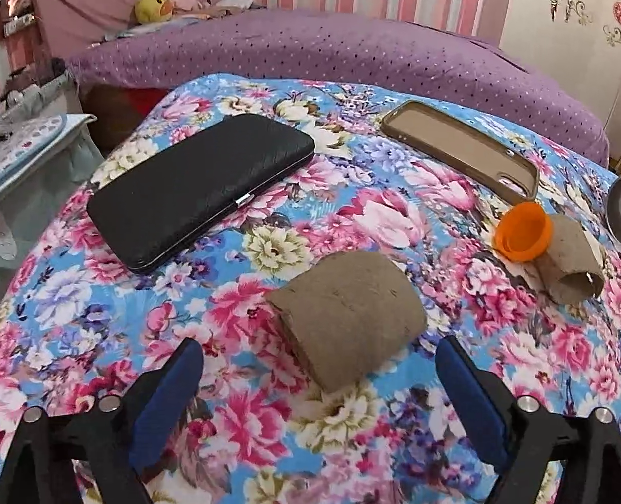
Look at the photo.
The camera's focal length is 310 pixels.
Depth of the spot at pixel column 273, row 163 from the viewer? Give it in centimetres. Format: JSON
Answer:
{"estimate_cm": 19.2}
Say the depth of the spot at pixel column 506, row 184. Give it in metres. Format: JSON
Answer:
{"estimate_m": 0.219}
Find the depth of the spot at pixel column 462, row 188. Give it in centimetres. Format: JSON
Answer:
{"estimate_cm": 20.7}
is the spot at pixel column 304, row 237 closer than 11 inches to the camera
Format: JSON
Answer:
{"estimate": true}
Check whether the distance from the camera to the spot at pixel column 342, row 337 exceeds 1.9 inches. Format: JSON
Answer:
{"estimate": true}
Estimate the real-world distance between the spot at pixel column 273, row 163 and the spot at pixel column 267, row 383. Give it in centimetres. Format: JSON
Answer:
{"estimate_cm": 13.4}
